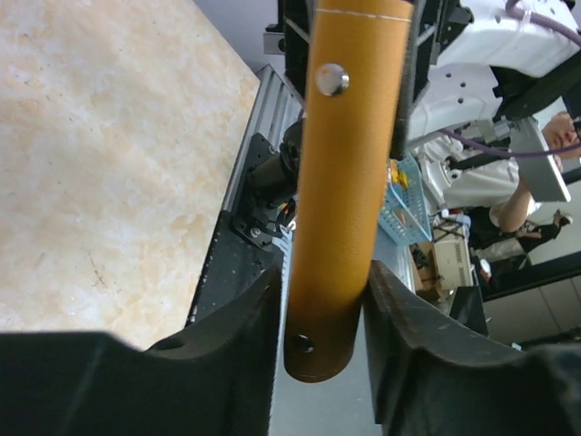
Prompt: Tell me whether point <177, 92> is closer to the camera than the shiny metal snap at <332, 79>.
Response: No.

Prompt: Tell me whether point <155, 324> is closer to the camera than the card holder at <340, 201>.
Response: No.

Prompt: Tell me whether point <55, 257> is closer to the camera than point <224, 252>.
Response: Yes.

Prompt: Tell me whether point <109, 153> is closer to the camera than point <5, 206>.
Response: No.

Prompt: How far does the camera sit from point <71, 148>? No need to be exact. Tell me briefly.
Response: 36 centimetres.

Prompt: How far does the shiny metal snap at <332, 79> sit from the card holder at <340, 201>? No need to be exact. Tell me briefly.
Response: 3 centimetres

